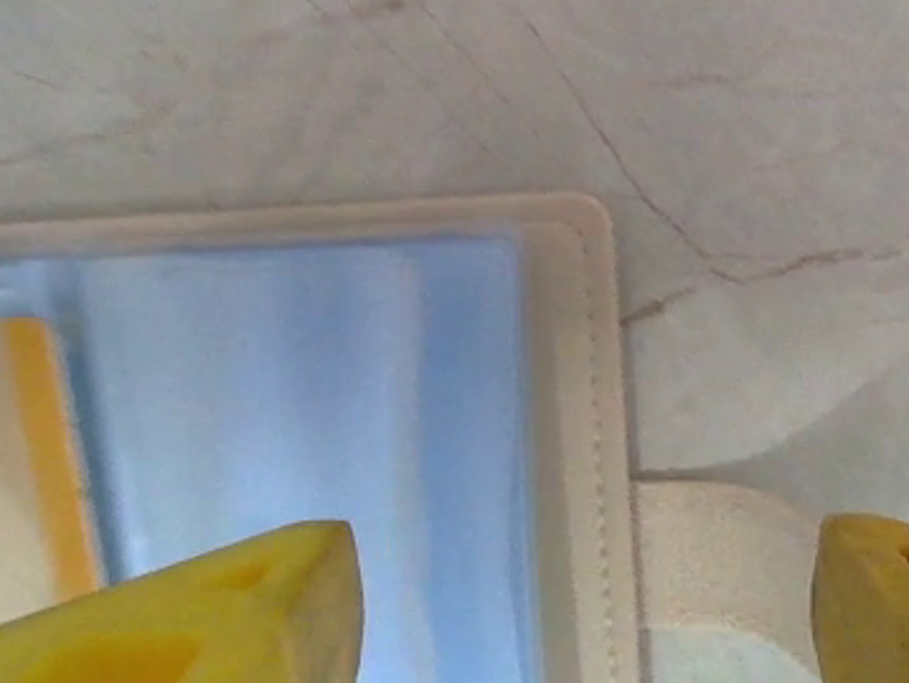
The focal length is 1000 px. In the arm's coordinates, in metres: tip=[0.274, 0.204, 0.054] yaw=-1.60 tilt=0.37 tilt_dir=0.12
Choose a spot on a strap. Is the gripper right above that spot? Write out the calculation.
Strap: pixel (732, 562)
Where the gripper would land: (601, 419)
Error right in the image: about 0.018 m
Error up in the image: about -0.020 m
Image right, in the arm's axes = (cos(yaw), sin(yaw)) = (cos(-1.60), sin(-1.60)) = (-0.029, -1.000)
Image up, in the arm's axes = (-sin(yaw), cos(yaw)) = (1.000, -0.029)
Move = error right * image right + error up * image up = 0.018 * (-0.029, -1.000) + (-0.020) * (1.000, -0.029) = (-0.021, -0.017) m
New position = tip + move = (0.274, 0.204) + (-0.021, -0.017) = (0.253, 0.187) m
Length of the move = sqrt((-0.021)^2 + (-0.017)^2) = 0.027 m
Lined up (within 0.02 m)? 0.027 >= 0.02, so no
